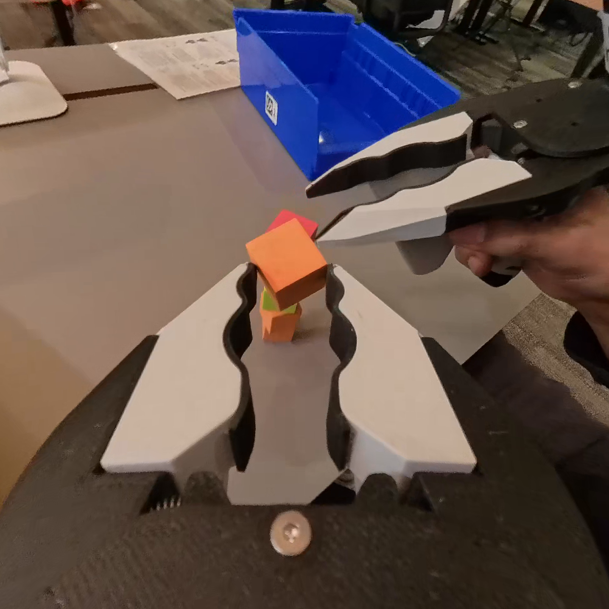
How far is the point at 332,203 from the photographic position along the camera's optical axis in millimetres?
431

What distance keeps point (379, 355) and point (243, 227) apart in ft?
1.047

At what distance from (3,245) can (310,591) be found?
0.398 meters

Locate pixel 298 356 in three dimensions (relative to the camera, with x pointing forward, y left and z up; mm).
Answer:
(299, 6, -46)

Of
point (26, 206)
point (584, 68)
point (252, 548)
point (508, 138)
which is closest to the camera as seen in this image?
point (252, 548)

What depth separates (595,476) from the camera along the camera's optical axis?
30.1 centimetres

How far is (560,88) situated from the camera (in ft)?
0.598

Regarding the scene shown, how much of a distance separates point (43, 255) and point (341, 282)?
324 millimetres

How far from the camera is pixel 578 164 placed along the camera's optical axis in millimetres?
153

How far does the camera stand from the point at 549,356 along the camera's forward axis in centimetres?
120.5

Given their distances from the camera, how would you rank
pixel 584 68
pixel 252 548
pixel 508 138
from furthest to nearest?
pixel 584 68
pixel 508 138
pixel 252 548

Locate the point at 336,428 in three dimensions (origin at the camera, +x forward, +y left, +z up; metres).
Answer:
(0.081, -0.007, -0.029)

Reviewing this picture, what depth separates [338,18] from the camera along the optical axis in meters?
0.559

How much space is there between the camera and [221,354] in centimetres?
8.7

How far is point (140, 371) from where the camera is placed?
0.267ft

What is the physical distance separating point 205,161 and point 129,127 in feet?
0.393

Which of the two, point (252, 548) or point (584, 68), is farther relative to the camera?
point (584, 68)

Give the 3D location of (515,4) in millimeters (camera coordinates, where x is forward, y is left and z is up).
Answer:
(4159, -2538, 3638)

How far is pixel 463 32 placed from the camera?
3.389 meters

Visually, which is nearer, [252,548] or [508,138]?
[252,548]

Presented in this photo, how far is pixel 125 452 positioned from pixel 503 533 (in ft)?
0.218

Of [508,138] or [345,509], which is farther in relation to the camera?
[508,138]

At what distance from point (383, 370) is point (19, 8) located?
3.292 m
